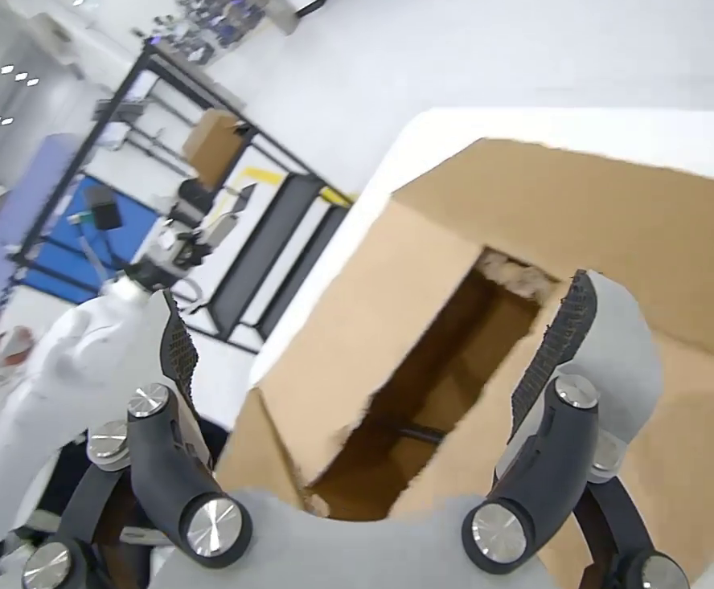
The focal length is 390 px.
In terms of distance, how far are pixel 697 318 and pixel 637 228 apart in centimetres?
5.9

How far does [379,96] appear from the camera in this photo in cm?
225.6

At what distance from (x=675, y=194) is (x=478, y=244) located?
0.412ft

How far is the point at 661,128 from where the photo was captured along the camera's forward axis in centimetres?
35.2

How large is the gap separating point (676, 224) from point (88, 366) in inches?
23.67

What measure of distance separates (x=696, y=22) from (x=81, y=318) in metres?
1.682

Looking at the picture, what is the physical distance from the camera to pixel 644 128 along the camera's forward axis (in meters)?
0.365

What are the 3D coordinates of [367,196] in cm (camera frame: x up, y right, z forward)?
(18.0, 1.0, 70.7)

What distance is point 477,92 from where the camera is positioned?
5.310 ft

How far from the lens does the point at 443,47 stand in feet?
6.426

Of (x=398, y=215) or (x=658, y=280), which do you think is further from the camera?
(x=398, y=215)

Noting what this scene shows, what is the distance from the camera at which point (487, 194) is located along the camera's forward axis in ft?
0.959

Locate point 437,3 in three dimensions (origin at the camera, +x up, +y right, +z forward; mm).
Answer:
(1791, 472, 2184)

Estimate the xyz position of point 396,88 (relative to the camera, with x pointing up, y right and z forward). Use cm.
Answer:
(119.1, 20.7, 214.1)

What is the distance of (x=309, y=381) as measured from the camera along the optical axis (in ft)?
1.187

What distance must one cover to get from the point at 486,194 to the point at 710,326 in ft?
0.559

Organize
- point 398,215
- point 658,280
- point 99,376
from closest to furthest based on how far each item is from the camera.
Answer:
point 658,280 < point 398,215 < point 99,376

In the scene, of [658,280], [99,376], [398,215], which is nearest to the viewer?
[658,280]

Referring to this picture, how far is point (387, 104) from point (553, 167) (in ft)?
7.020

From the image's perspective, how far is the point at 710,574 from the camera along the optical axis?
230 millimetres

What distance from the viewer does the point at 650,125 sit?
0.361m
